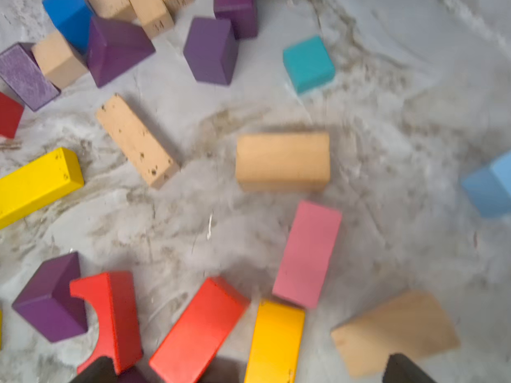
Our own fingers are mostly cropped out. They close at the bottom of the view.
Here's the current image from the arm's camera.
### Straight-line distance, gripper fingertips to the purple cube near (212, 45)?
The fingertips are 19.0 centimeters from the purple cube near (212, 45).

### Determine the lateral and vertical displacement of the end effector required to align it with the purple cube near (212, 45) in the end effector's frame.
Aligning the claw with the purple cube near (212, 45) in gripper coordinates takes 3.0 centimeters to the left and 9.9 centimeters up.

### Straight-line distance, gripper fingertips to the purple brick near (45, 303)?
The fingertips are 15.9 centimeters from the purple brick near (45, 303).

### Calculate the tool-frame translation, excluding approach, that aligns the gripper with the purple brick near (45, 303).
In the gripper's frame, pointing the fingers straight at the purple brick near (45, 303) calls for a shift of 13.6 centimeters to the left and 4.2 centimeters down.

